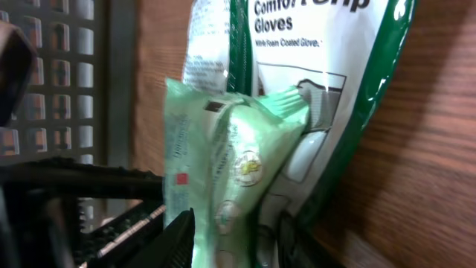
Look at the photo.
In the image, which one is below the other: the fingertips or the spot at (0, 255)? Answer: the spot at (0, 255)
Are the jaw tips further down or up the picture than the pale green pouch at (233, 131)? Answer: down
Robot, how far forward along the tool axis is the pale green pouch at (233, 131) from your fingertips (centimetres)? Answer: 0.9
